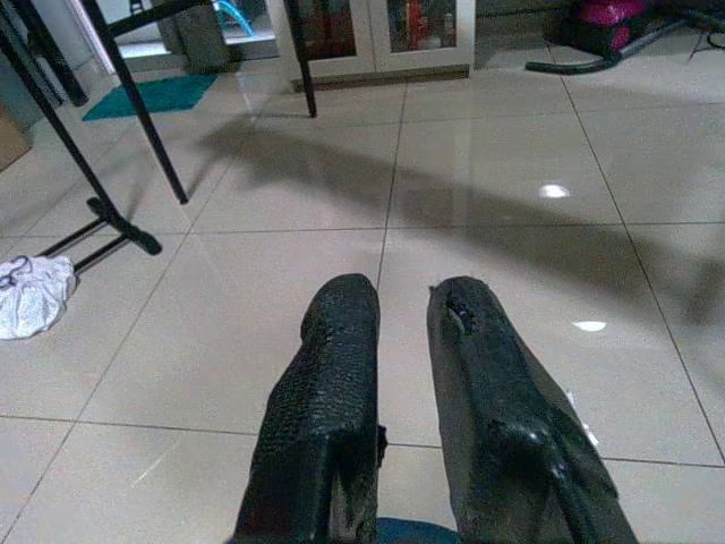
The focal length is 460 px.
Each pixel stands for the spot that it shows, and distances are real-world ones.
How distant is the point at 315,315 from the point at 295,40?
147.2cm

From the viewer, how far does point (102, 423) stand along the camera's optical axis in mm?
829

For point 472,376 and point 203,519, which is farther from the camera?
point 203,519

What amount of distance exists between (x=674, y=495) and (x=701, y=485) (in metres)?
0.045

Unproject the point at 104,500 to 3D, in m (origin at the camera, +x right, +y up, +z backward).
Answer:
(-0.420, -0.368, -0.737)

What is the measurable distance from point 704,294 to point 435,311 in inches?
40.02

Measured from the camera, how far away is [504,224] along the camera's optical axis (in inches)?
41.61

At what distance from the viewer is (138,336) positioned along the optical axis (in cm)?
95.4

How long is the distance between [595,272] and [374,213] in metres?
0.512

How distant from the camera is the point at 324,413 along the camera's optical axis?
5.9cm

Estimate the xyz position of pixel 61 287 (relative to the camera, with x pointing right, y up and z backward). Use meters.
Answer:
(-0.692, -0.034, -1.041)

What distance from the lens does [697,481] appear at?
0.665m

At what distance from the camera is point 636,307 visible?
34.35 inches

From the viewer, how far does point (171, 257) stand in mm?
1108

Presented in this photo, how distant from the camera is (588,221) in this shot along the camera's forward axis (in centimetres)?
103.4

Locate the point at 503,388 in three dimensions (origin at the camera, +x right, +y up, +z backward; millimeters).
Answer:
(19, -16, -63)

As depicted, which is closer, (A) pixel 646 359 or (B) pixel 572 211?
(A) pixel 646 359

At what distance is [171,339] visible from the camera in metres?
0.938

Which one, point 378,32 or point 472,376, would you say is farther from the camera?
point 378,32

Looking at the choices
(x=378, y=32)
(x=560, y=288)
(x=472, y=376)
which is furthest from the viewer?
(x=378, y=32)

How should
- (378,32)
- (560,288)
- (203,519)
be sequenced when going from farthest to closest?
(378,32) → (560,288) → (203,519)

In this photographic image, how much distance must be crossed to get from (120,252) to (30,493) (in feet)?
1.867

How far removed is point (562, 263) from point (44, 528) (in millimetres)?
1038
